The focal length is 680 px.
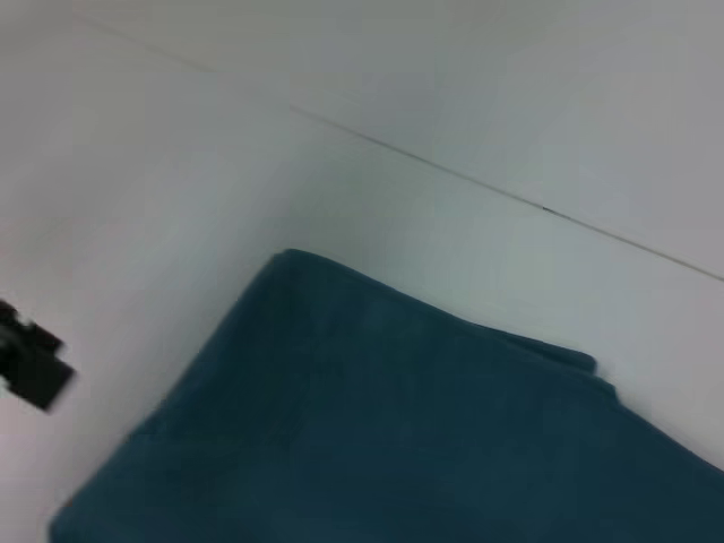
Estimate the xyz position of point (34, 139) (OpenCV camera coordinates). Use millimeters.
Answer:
(-244, -98, 505)

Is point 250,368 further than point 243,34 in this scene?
No

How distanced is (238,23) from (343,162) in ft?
0.644

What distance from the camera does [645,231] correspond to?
1.353 ft

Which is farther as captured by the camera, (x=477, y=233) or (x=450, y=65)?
(x=450, y=65)

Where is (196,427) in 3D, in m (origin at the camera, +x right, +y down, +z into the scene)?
(-0.086, 0.077, 0.342)

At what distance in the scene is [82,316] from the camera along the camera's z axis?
15.88 inches

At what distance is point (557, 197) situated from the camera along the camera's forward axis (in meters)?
0.434

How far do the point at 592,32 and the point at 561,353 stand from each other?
11.63 inches

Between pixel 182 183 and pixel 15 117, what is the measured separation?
16.3 centimetres

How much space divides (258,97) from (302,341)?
22.9 centimetres

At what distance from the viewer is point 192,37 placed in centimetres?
57.0

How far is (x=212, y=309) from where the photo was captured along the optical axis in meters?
0.399

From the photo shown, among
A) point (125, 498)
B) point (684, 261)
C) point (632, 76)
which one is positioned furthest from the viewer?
point (632, 76)

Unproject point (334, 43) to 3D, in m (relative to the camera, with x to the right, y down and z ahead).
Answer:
(-0.028, -0.184, 0.551)

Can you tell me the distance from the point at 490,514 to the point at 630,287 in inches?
6.20

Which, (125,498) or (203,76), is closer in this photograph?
(125,498)

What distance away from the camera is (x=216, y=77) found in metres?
0.536

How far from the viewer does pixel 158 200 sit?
0.458 m

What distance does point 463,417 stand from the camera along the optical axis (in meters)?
0.340

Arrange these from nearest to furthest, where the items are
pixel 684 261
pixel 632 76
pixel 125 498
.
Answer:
pixel 125 498
pixel 684 261
pixel 632 76

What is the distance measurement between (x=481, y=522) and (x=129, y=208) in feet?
0.977

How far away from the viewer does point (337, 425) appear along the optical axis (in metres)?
0.338
